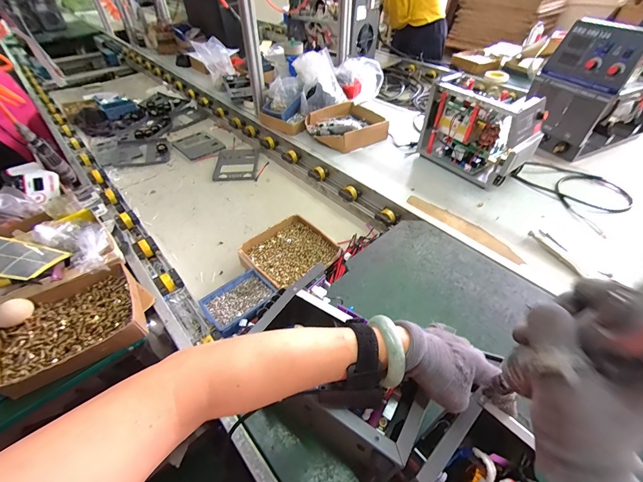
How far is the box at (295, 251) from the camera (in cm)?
78.6
